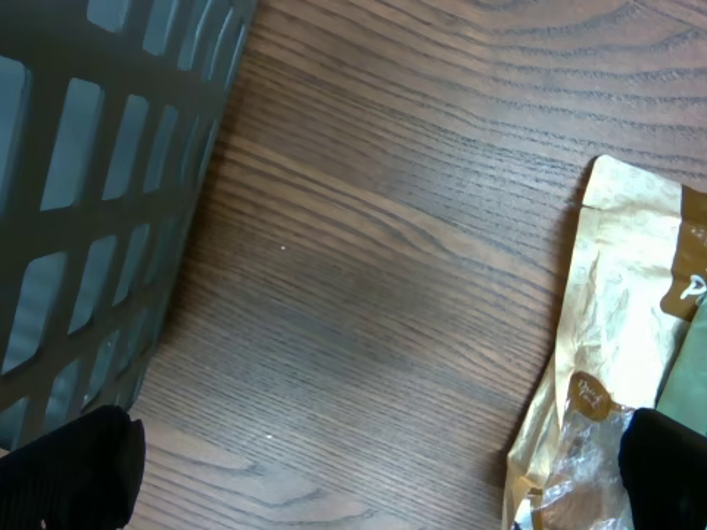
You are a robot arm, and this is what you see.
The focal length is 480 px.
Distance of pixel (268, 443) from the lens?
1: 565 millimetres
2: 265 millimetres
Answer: 2
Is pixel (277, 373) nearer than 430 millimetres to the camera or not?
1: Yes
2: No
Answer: 1
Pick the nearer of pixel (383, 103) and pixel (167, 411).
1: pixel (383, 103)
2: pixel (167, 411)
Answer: 1
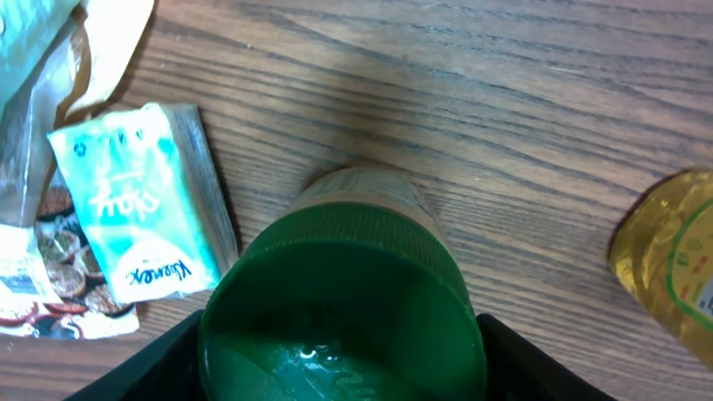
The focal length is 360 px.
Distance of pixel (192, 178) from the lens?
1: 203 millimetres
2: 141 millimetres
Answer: 2
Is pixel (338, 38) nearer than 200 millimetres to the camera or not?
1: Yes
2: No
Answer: 1
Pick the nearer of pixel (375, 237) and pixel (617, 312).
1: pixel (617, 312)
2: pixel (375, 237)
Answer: 2
